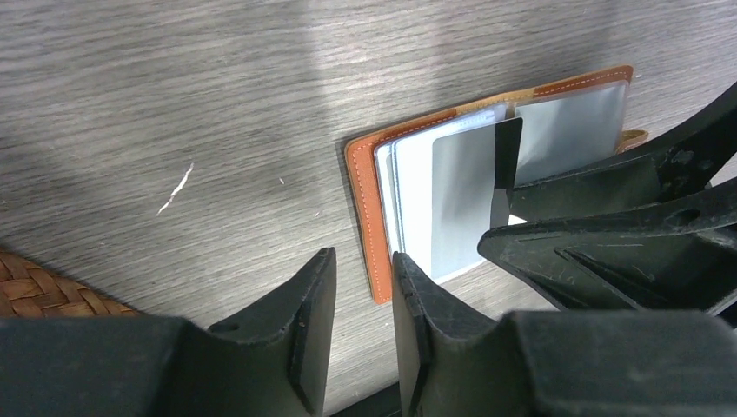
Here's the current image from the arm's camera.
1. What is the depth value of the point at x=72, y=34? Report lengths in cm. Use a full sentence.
Looking through the camera, the point at x=72, y=34 is about 11.5 cm away.
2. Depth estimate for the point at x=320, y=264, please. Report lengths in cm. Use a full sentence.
The camera is separated from the point at x=320, y=264 by 12.1 cm.
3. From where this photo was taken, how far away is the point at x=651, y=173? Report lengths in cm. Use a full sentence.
The distance between the lens and the point at x=651, y=173 is 17.2 cm.
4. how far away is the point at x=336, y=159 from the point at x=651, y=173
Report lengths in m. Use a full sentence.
In the real scene, the point at x=651, y=173 and the point at x=336, y=159 are separated by 0.145 m, point to point.
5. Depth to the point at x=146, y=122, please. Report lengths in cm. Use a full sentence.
The point at x=146, y=122 lies at roughly 13.4 cm from the camera.
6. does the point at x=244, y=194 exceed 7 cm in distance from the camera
yes
